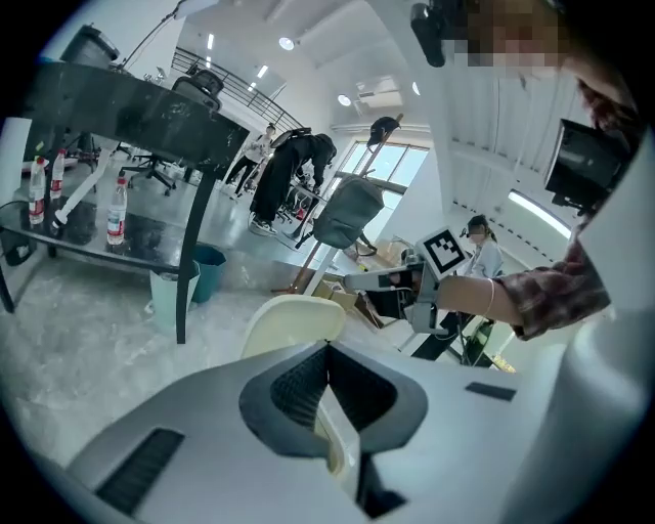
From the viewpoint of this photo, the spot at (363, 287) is 0.24 m away.
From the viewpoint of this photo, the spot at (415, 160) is 4.09 m away.
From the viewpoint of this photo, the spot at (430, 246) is 0.20 m away.
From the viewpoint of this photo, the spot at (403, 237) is 3.77 m away.
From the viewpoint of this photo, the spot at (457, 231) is 2.92 m away.
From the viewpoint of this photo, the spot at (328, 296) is 1.37 m away.
